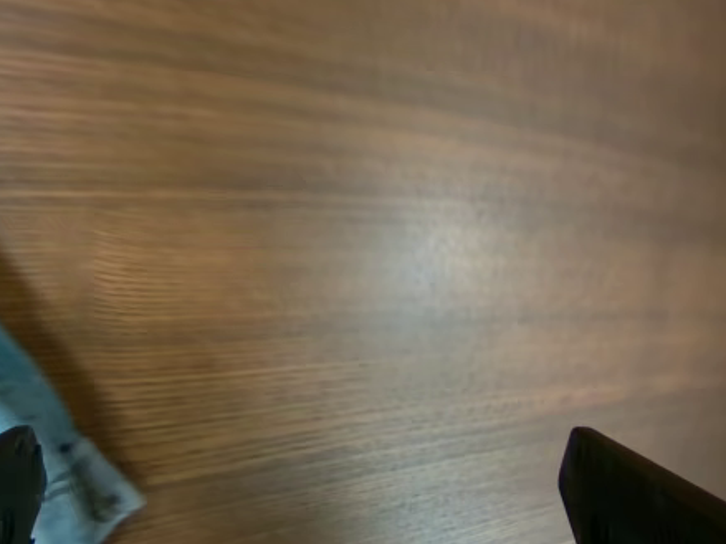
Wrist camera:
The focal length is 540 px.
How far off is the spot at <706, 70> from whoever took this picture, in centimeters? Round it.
37
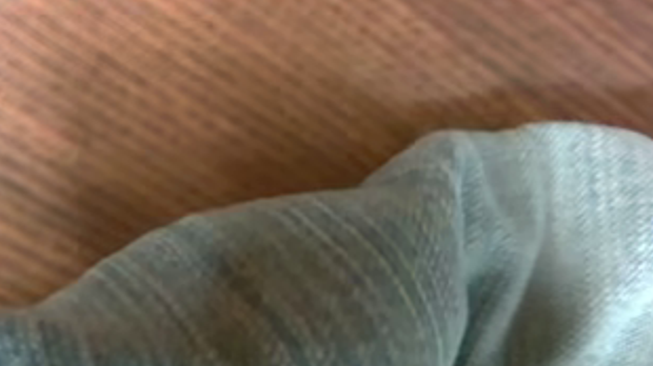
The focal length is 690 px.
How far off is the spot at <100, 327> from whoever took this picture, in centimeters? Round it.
7
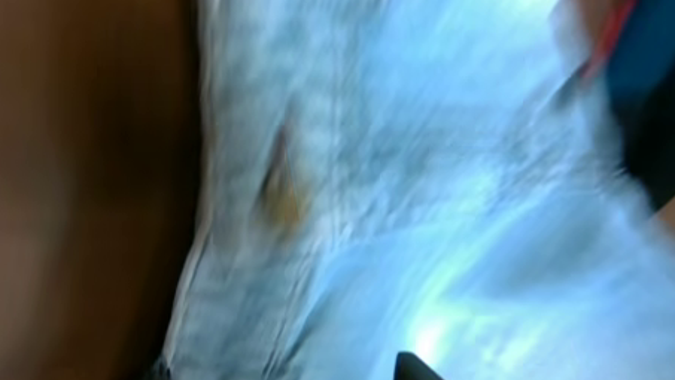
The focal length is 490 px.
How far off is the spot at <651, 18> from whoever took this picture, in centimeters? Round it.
54
